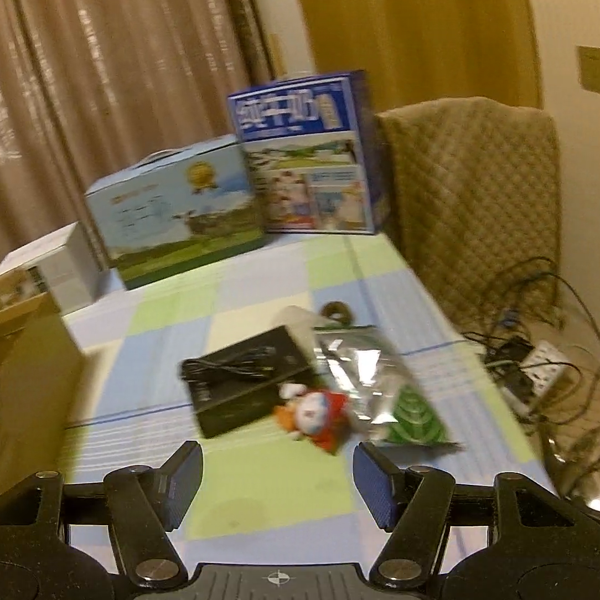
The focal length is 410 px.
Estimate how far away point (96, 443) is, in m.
0.456
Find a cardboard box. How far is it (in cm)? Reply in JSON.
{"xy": [308, 134], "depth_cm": 60.7}
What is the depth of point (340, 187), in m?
0.649
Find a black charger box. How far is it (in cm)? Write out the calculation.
Position in the image: (225, 404)
Endpoints: (192, 403), (305, 357)
Span in pixels = √((305 − 192)² + (403 − 357)²) = 122 px
True span ≈ 12.4 cm
Distance = focal length × true span / span in pixels = 410 × 12.4 / 122 = 41.7 cm
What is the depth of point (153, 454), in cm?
42.7
